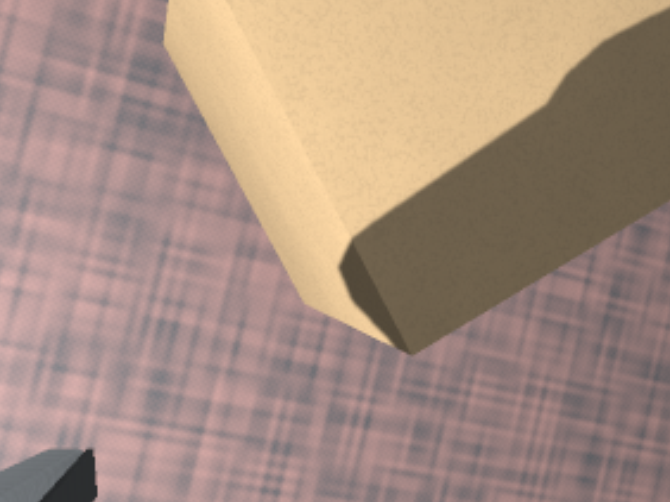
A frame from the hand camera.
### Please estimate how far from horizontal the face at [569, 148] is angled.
Roughly 0°

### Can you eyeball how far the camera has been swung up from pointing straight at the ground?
Roughly 12°

